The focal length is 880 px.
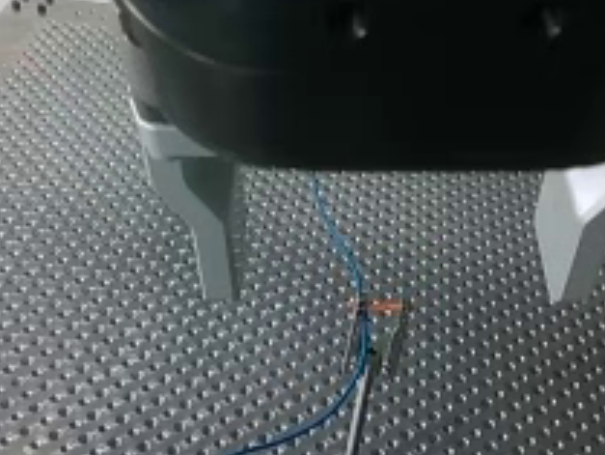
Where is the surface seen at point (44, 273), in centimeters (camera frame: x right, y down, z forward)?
(-20.9, 3.8, 72.1)

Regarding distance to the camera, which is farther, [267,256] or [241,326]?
[267,256]

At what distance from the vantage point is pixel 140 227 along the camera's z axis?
0.777m

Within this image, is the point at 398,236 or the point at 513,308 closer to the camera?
the point at 513,308

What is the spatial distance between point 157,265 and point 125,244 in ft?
0.123

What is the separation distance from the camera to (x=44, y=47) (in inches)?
39.39

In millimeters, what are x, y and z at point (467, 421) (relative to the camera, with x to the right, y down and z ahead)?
(121, 142, 639)

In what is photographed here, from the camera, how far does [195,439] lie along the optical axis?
60.9 cm

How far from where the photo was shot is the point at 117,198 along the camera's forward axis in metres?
0.805

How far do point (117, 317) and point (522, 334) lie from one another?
12.83 inches

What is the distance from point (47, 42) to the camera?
1013mm

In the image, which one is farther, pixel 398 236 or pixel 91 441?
pixel 398 236

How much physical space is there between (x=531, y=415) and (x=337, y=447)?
0.496 feet

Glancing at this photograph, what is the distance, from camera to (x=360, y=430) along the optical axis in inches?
22.19

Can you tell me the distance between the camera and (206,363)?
0.661m

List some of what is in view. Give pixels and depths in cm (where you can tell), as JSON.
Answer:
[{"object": "slim metal post", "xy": [354, 424], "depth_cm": 56.0}, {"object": "orange clip", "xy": [374, 302]}]

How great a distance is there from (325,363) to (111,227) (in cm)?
23.5

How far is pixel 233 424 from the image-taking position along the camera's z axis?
2.034 ft
